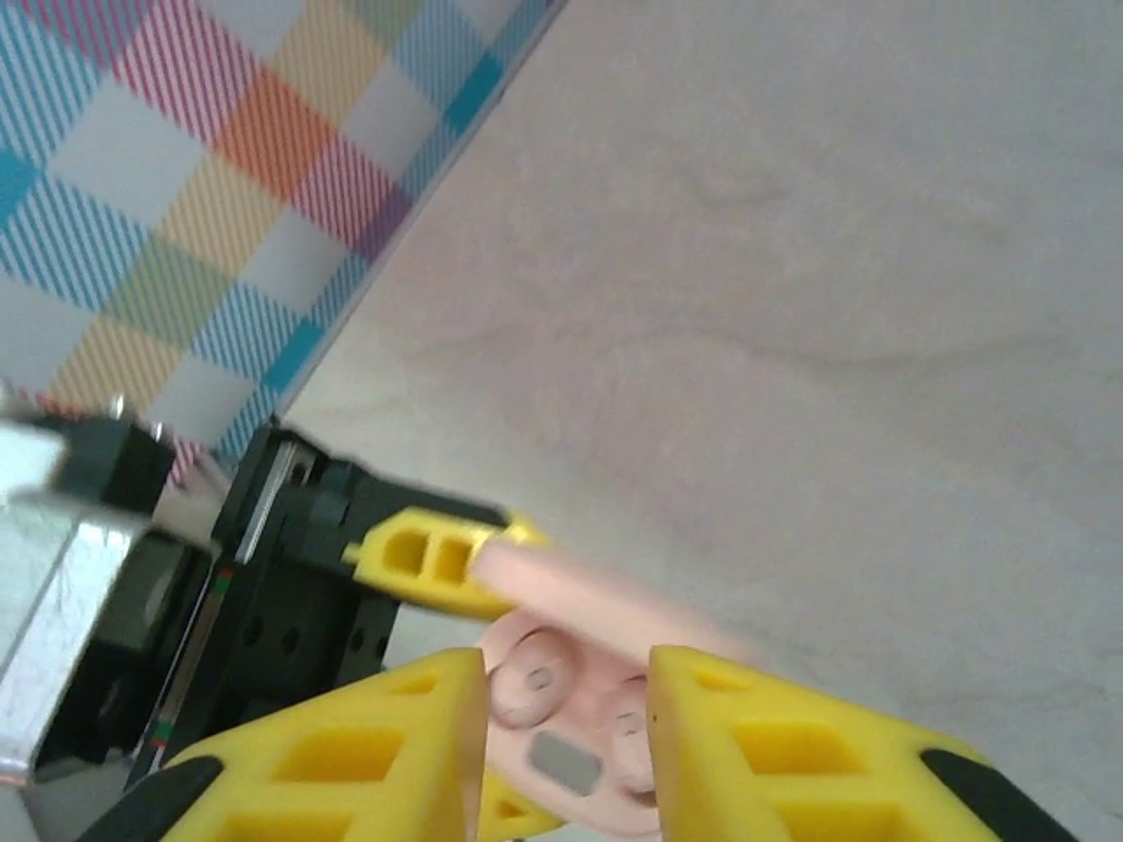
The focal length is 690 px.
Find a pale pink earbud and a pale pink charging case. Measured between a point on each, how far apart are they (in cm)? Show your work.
Pale pink earbud: at (629, 753), depth ≈ 13.7 cm
Pale pink charging case: at (615, 623), depth ≈ 11.8 cm
Difference in the image plane ≈ 3.2 cm
Depth difference = 13.7 - 11.8 = 1.9 cm
Total distance = √(difference in the image plane² + depth difference²) = √(3.2² + 1.9²) = 3.7 cm
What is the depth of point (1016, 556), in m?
0.366
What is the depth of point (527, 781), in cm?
14.7
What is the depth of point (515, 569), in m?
0.128
